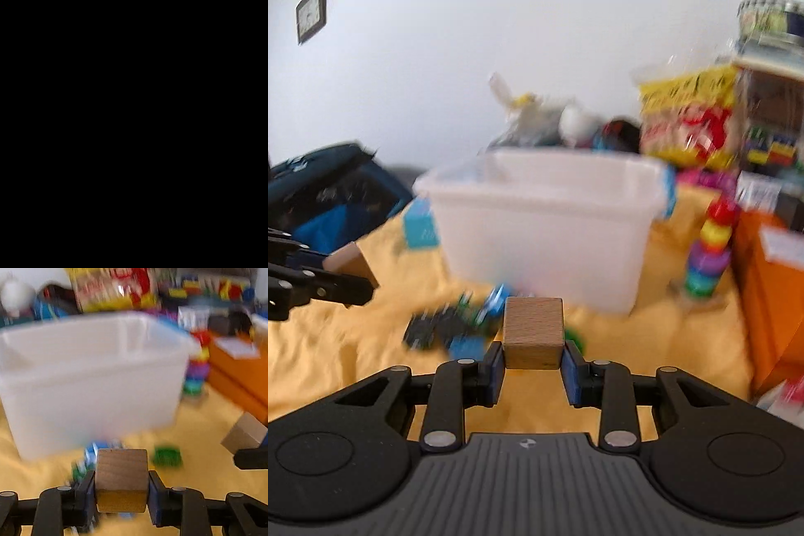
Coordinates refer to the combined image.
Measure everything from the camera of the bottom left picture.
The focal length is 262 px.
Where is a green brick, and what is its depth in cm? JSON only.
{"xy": [166, 456], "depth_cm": 34.5}
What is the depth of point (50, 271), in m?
0.670
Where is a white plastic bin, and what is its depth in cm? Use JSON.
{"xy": [86, 386], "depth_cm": 29.6}
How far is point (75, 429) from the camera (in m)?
0.332
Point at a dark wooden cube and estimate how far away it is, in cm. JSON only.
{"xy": [121, 479], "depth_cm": 13.8}
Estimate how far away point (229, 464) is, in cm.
34.2
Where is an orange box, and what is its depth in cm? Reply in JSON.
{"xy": [253, 376], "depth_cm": 41.5}
